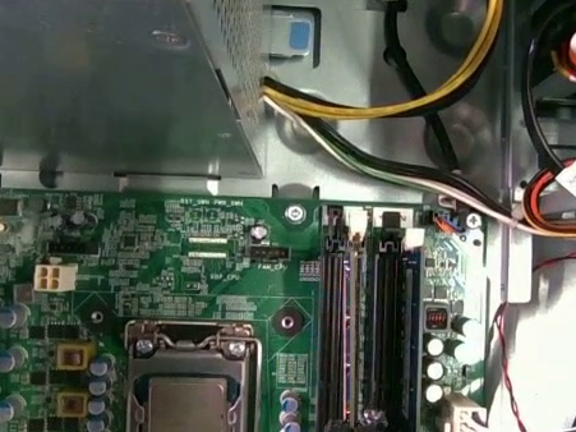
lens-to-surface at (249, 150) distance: 15.7cm
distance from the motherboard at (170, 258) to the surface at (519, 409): 16.1cm
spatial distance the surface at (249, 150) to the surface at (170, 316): 8.2cm
